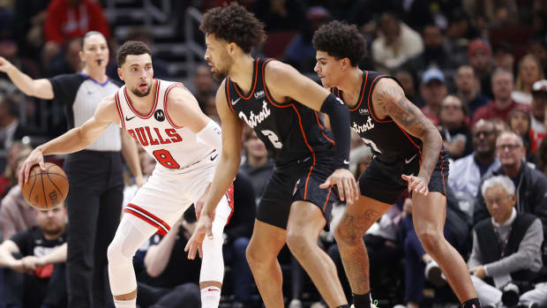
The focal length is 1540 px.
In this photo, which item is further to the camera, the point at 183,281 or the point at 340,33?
the point at 183,281

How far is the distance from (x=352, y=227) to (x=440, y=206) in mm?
955

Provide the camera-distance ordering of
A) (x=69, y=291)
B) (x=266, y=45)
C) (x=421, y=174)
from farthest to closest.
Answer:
(x=266, y=45) > (x=69, y=291) > (x=421, y=174)

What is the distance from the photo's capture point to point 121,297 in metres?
11.3

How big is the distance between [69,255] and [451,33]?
1240cm

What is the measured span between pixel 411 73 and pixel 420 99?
2.37ft

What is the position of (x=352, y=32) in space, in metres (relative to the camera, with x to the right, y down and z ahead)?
(0.54, -0.83, 10.45)

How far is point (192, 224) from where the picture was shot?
49.3 feet

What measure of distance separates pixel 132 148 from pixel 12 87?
935cm

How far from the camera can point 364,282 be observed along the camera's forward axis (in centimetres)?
1148

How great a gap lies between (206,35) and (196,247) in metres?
1.37

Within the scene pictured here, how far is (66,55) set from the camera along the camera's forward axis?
71.3 feet

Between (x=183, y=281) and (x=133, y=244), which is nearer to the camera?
(x=133, y=244)

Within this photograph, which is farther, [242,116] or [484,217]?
[484,217]

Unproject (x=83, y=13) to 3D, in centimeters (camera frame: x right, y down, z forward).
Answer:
(-289, -213, 2330)

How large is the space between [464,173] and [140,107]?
6.30 metres

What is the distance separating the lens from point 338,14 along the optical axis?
25.1m

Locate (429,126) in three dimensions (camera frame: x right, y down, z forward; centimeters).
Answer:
(104, -18, 1028)

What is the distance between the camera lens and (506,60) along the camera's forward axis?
2169 centimetres

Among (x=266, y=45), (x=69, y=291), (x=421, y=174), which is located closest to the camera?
(x=421, y=174)

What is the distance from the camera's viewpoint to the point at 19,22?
84.9ft

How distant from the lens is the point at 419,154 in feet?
36.0

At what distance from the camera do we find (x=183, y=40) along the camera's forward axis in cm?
2650
